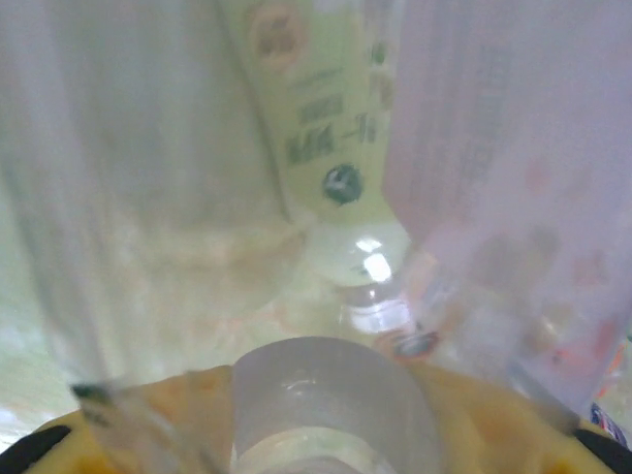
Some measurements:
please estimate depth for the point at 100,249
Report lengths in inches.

About 6.9 in.

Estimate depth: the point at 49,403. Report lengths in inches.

About 6.6 in.

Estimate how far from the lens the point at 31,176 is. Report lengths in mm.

About 162 mm.

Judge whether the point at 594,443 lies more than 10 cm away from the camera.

Nope.

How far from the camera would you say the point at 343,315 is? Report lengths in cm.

About 24.6 cm.

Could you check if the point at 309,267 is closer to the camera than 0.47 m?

Yep.

